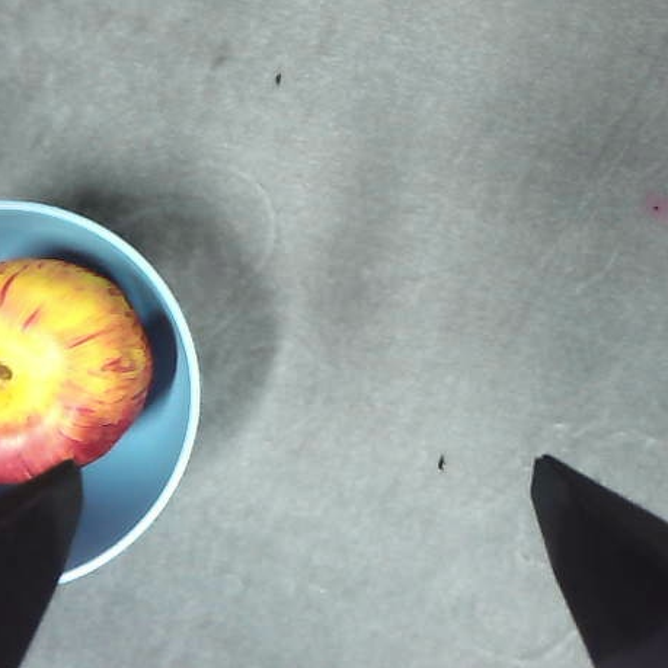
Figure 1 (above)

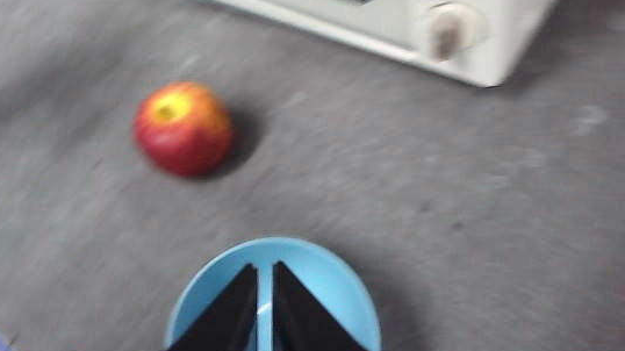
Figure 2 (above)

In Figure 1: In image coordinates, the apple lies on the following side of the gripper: left.
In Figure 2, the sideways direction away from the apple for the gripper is right.
